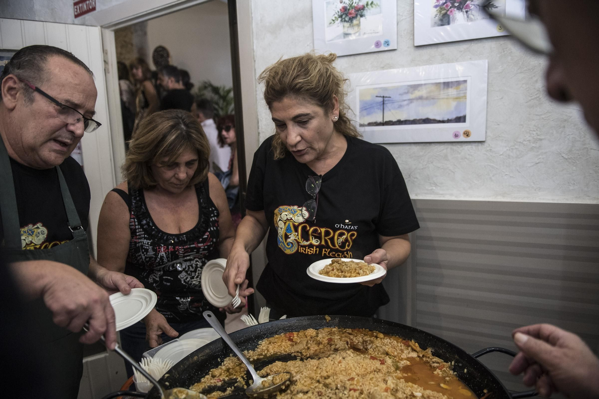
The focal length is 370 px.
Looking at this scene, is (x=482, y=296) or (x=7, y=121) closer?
(x=7, y=121)

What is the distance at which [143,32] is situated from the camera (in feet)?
21.5

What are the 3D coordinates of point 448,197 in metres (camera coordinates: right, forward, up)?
(0.81, 2.02, 0.01)

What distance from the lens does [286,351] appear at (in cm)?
152

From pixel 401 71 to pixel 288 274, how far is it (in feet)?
4.05

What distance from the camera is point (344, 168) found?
5.95 feet

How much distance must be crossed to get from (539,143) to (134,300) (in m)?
1.97

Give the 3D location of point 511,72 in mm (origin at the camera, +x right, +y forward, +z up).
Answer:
(1023, 1799, 611)

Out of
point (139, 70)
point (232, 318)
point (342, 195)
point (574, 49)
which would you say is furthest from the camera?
point (139, 70)

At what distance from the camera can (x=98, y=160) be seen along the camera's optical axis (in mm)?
3227

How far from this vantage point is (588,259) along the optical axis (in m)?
1.74

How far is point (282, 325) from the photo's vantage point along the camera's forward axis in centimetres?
163

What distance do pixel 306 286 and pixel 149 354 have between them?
752 millimetres

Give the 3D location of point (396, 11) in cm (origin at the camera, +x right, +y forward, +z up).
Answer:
(51, 198, 100)

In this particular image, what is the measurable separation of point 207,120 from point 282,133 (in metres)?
4.13

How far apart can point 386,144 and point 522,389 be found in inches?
58.4

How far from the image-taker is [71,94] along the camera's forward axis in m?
1.55

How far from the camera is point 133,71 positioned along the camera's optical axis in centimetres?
616

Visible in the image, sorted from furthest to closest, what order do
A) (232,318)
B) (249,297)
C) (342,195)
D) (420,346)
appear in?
(232,318), (249,297), (342,195), (420,346)

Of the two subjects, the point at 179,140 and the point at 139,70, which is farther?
the point at 139,70

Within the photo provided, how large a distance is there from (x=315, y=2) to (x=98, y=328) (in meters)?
2.02

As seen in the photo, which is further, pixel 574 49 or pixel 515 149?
pixel 515 149

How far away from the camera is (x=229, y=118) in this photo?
539 cm
